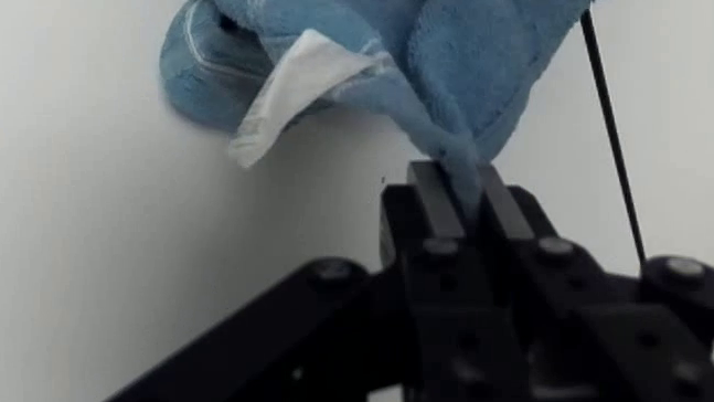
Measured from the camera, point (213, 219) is 56.3 centimeters away.
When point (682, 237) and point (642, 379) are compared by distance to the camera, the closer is point (642, 379).
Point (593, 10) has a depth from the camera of 54.4 centimeters.
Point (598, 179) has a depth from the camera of 61.8 centimeters.
